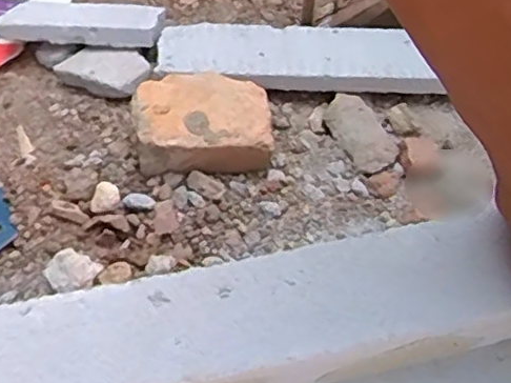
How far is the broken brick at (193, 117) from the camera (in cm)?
55.7
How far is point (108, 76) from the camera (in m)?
0.59
